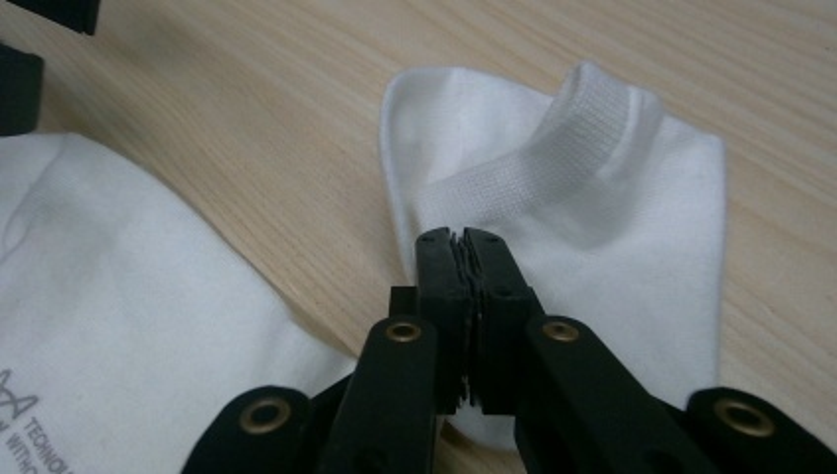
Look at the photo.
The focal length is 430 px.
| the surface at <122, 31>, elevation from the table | 0.0 cm |
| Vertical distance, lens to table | 11.3 cm |
